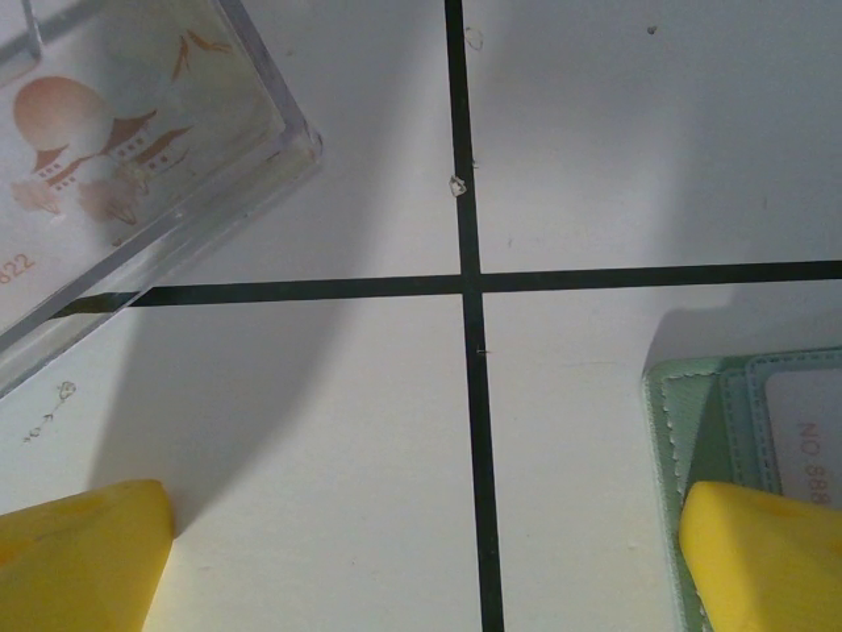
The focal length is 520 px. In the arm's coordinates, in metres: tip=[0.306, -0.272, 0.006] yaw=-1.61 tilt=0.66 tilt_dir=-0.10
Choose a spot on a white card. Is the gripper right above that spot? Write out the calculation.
White card: at (803, 398)
Going straight down, the gripper lands at: (425, 506)
Error right in the image: about 0.069 m
Error up in the image: about 0.020 m
Image right, in the arm's axes = (cos(yaw), sin(yaw)) = (cos(-1.61), sin(-1.61)) = (-0.039, -0.999)
Image up, in the arm's axes = (-sin(yaw), cos(yaw)) = (0.999, -0.039)
Move = error right * image right + error up * image up = 0.069 * (-0.039, -0.999) + 0.020 * (0.999, -0.039) = (0.017, -0.070) m
Goal = tip + move = (0.306, -0.272) + (0.017, -0.070) = (0.323, -0.342) m
Distance to move = sqrt(0.017^2 + (-0.070)^2) = 0.072 m
Lined up (within 0.02 m)? 0.072 >= 0.02, so no
